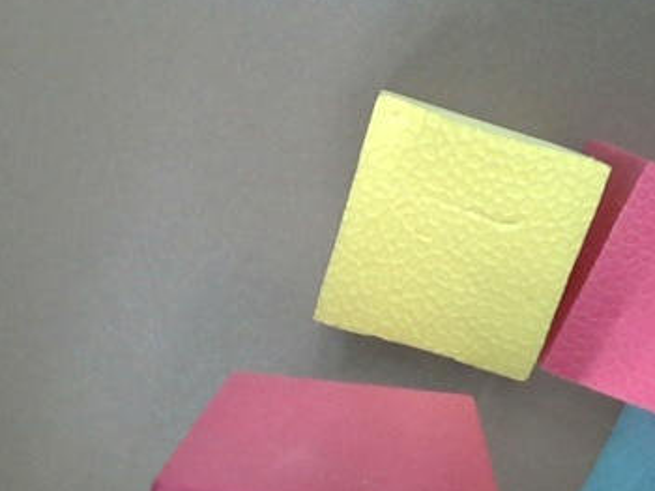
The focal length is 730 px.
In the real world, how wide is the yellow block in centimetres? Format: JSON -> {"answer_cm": 5.7}
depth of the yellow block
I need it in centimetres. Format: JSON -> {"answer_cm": 17.5}
